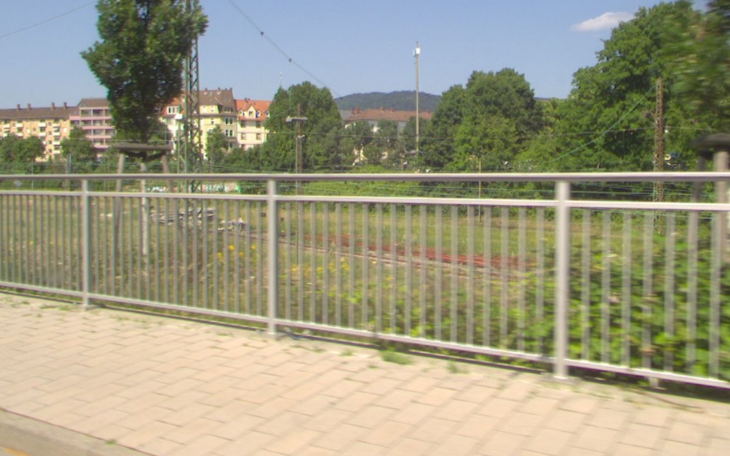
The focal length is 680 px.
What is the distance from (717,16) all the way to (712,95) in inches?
22.2

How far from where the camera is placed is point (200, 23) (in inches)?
351

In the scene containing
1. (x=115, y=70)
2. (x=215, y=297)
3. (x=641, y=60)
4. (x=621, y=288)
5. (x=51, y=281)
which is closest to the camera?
(x=621, y=288)

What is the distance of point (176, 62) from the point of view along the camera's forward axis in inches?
340

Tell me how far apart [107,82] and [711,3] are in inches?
280

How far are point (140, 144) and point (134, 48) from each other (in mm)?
1222

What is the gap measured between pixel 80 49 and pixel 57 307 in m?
3.11

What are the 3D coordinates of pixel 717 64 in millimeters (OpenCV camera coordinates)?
(2614, -1163, 4857)

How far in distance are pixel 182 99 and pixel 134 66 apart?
2.75 feet

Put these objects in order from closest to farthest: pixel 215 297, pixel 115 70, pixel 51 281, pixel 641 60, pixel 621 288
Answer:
pixel 621 288
pixel 215 297
pixel 115 70
pixel 51 281
pixel 641 60

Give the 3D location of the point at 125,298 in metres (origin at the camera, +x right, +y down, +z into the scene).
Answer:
(-2.31, 0.64, 6.81)

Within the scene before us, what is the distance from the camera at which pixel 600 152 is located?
78332 mm

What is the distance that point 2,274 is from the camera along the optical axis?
8335 mm

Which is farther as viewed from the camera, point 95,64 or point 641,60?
point 641,60

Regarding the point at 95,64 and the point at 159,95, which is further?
the point at 159,95

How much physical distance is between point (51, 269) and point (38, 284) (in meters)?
1.05

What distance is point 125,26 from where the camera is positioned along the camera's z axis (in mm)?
8375

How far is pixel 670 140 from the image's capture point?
251ft

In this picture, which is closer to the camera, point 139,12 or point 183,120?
point 139,12

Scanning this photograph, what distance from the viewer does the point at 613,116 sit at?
75.8m

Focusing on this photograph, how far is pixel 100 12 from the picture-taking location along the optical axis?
8.22 m

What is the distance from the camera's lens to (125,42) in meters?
8.42

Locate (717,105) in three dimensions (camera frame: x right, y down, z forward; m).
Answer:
(2.74, -0.91, 5.10)
